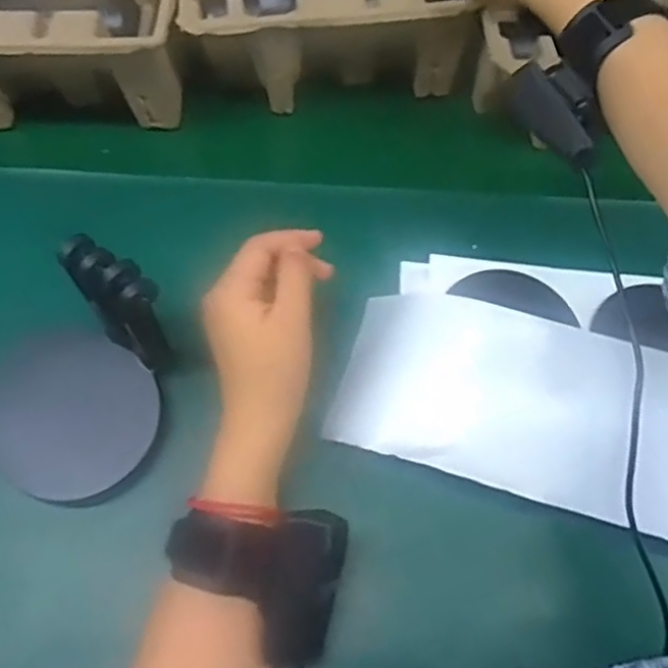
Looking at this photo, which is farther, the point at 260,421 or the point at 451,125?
the point at 451,125

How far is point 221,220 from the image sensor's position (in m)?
0.50

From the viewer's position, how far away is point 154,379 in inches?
17.44

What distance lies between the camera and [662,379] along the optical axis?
428mm

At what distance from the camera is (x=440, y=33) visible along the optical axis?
50.2 centimetres

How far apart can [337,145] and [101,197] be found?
0.721 ft

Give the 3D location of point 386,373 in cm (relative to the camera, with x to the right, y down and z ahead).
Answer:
(3.3, 2.4, 42.7)

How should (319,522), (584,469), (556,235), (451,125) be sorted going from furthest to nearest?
1. (451,125)
2. (556,235)
3. (584,469)
4. (319,522)

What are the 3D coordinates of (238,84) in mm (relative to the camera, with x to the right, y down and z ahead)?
(-84, -219, 564)

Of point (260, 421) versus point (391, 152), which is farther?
point (391, 152)

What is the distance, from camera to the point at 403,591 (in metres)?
0.47

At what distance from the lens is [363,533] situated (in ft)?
1.56

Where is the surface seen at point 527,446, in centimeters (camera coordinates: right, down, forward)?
(11.6, 6.5, 40.6)

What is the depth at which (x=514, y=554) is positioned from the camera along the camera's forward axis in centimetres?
45.5

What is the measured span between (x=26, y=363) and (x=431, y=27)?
0.39m

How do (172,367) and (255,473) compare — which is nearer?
(255,473)

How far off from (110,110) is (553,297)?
0.39 meters

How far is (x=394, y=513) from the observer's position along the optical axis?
47.6 cm

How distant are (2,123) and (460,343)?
409 millimetres

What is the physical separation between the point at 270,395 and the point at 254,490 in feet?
0.16

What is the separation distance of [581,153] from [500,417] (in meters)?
0.16

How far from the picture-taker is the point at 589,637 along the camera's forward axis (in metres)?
0.43

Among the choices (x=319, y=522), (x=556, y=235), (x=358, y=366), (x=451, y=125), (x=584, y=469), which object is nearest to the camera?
(x=319, y=522)
